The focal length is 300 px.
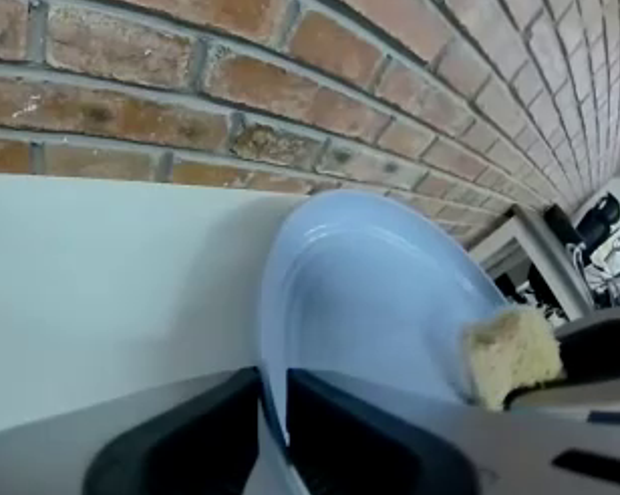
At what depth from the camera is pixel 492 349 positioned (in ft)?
0.499

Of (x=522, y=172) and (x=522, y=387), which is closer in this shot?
(x=522, y=387)

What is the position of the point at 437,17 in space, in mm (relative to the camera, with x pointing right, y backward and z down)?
(141, -261, -236)

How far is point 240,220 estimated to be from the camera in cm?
19.4

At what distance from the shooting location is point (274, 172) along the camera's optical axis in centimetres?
35.9

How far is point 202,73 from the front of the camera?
220 millimetres

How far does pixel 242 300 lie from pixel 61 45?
223mm

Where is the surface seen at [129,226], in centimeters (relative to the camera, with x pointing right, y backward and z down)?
(-9.8, -14.9, -1.1)

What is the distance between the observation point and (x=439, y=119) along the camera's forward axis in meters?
0.410

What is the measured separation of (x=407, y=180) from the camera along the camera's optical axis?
515 millimetres

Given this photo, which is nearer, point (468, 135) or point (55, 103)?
point (55, 103)

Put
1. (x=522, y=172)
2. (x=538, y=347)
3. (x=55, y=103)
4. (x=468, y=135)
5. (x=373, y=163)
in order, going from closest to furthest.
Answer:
1. (x=538, y=347)
2. (x=55, y=103)
3. (x=373, y=163)
4. (x=468, y=135)
5. (x=522, y=172)

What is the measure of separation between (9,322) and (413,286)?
267 millimetres

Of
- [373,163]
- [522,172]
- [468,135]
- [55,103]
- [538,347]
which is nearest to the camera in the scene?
[538,347]

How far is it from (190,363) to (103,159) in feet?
0.717

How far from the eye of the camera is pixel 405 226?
0.254 m

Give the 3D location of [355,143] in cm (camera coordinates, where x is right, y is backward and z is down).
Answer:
(6.0, -38.0, -13.3)

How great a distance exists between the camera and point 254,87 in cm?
25.3

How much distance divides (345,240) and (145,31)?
0.215 m

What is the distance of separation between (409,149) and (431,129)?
4.4cm

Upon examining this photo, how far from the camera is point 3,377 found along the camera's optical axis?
0.086m

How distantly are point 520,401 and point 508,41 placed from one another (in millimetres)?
429

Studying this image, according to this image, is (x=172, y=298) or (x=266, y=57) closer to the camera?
(x=172, y=298)
